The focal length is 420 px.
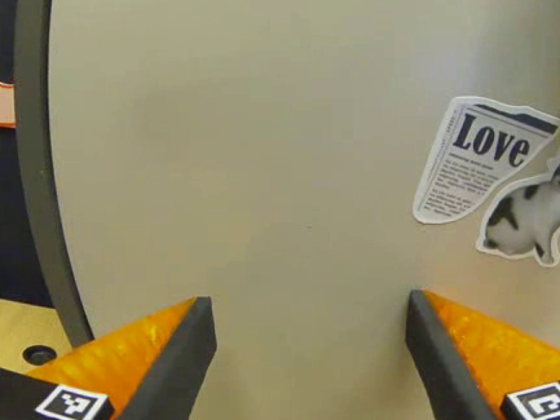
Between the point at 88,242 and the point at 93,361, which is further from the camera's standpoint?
the point at 88,242

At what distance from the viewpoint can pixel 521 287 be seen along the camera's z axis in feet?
0.547

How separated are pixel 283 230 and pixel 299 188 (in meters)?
0.021

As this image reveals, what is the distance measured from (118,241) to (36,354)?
1.903ft

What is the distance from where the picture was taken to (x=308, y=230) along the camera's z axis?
0.163 m

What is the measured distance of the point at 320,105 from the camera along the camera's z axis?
0.142 meters

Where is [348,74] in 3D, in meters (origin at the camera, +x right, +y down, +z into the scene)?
(0.024, -0.054, 0.136)

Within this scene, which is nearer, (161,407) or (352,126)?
(161,407)

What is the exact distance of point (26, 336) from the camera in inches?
23.53

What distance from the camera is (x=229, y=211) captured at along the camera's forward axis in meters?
0.163

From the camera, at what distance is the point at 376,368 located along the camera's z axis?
0.192 meters

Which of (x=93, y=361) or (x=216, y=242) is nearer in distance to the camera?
(x=93, y=361)

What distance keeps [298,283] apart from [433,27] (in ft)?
0.416

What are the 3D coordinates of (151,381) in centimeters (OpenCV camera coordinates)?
(-3.5, 5.6, 10.2)

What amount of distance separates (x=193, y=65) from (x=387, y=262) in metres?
0.116

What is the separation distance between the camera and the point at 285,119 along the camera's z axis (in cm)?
14.5

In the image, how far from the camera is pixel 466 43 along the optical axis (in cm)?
12.6

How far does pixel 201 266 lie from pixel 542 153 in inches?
5.91

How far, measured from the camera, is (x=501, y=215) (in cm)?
15.2

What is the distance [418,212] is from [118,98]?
12.8 cm

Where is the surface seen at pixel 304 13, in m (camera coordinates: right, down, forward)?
(0.008, -0.077, 0.129)
